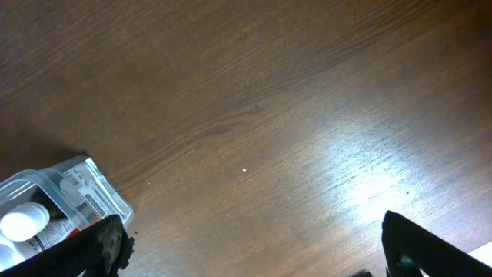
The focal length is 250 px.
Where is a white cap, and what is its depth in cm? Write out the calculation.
Location: (26, 219)
Opposite edges: (15, 208), (34, 235)
Size in pixels = √((34 − 15)² + (235 − 208)²) = 33 px
Actual size ≈ 2.9 cm
Depth = focal length × actual size ÷ size in pixels = 250 × 2.9 ÷ 33 = 22.0 cm
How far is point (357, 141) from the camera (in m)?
0.347
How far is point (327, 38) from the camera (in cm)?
31.2
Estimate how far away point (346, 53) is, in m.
0.318
